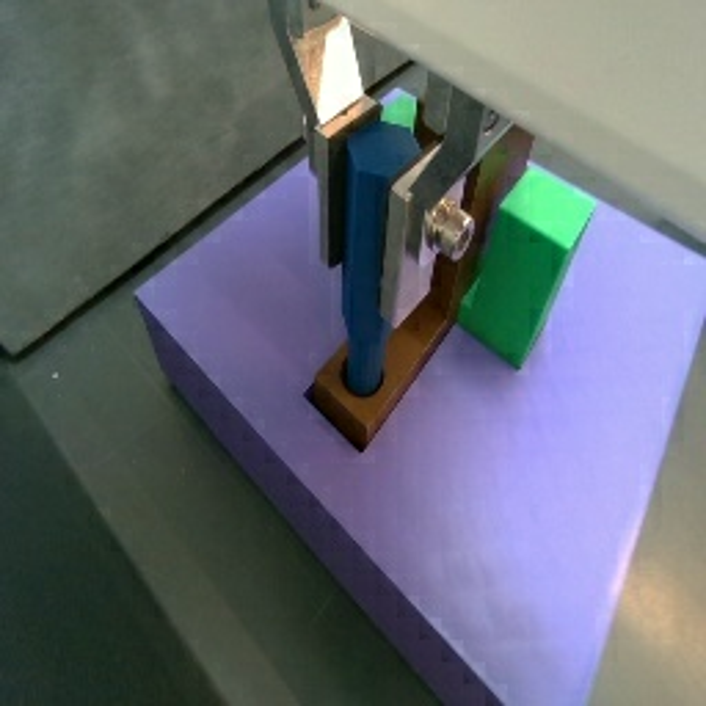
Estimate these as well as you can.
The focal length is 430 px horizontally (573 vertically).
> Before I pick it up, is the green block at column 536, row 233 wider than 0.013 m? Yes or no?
yes
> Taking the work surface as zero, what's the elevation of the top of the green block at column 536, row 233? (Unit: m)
0.108 m
